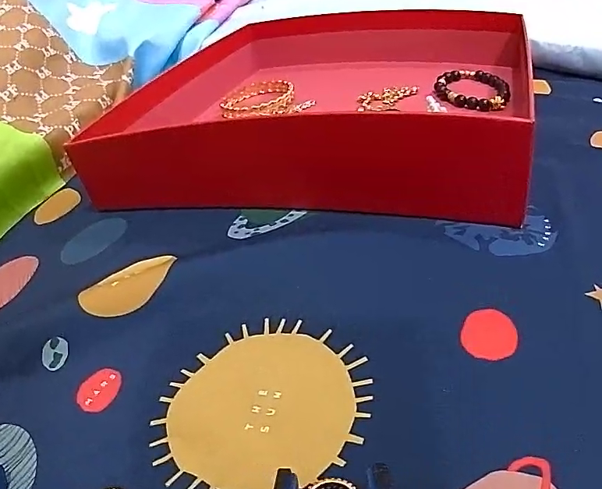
d(pixel (375, 264), the red tray @ (314, 176)):
5.1 cm
farther of the red tray @ (314, 176) and pixel (55, 484):
the red tray @ (314, 176)
deeper of pixel (105, 24) and pixel (530, 20):
pixel (105, 24)
pixel (147, 357) observed depth:
17.2 cm
pixel (375, 264) depth:
18.6 cm
camera range to pixel (270, 344):
16.5 cm
pixel (242, 199) camera range:
23.6 cm
straight-line distance pixel (147, 357) to pixel (530, 20):
41.4 cm
